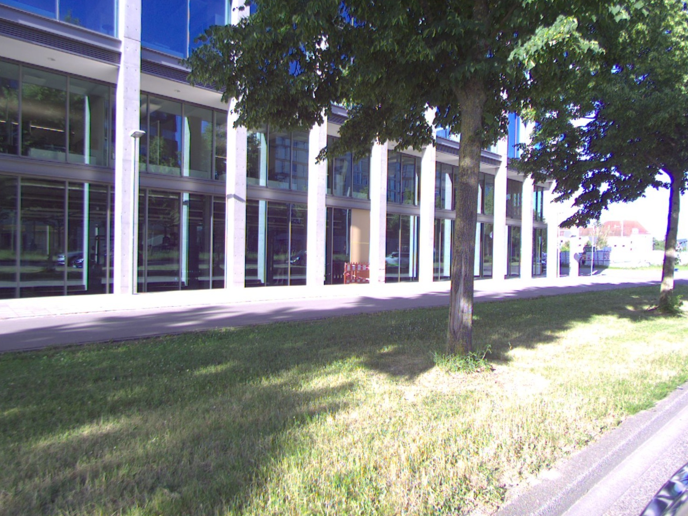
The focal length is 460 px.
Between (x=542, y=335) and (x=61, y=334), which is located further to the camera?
(x=542, y=335)

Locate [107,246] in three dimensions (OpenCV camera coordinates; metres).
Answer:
(-7.70, -0.37, 14.46)

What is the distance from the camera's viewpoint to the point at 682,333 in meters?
8.64

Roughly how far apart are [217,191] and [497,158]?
18.2 metres

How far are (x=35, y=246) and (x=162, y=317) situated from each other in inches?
268

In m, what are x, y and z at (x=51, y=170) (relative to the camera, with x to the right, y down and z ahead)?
(-8.78, -2.52, 13.24)

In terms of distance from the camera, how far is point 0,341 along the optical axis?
22.2 ft

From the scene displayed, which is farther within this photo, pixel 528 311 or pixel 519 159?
pixel 519 159

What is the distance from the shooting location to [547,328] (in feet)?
30.5

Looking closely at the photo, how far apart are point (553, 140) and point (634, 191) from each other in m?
4.23

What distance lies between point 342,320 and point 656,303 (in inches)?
426

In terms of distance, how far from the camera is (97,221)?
619 inches

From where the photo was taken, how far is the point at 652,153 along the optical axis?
1341cm

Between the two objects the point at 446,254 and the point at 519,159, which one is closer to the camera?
the point at 519,159

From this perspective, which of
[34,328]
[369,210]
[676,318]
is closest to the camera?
[34,328]

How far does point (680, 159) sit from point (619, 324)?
18.7 ft

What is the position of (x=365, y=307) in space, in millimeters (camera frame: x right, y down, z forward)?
(546, 1256, 12265)

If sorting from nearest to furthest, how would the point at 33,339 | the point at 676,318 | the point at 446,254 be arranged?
the point at 33,339
the point at 676,318
the point at 446,254

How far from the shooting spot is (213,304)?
1145 centimetres

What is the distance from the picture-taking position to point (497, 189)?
94.4 ft

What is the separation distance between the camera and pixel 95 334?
7.55 metres

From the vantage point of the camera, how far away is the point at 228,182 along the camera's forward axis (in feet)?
51.9

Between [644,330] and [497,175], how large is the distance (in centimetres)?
2107
